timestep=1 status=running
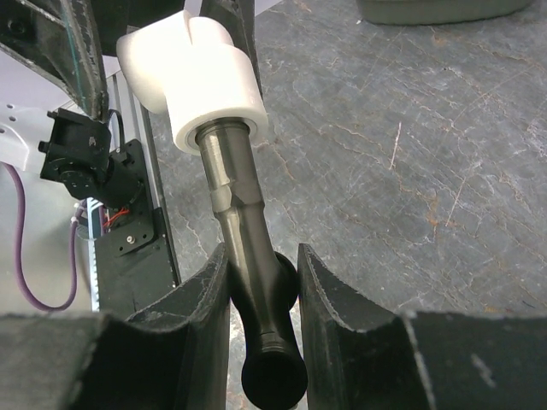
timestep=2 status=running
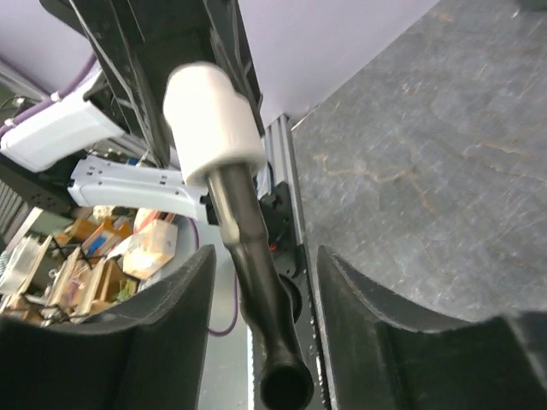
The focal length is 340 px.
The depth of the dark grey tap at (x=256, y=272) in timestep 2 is 4.8 in.
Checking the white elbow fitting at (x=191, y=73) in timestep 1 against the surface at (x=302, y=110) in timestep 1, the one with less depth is the white elbow fitting at (x=191, y=73) in timestep 1.
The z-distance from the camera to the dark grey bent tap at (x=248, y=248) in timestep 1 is 4.5 in.
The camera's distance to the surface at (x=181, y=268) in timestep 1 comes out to 16.9 in.
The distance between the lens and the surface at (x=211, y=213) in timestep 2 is 18.7 in.
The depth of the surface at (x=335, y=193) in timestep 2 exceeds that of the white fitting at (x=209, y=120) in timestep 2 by 14.7 in.
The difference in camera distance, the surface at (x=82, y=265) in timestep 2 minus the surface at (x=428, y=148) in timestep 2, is 97.1 in.
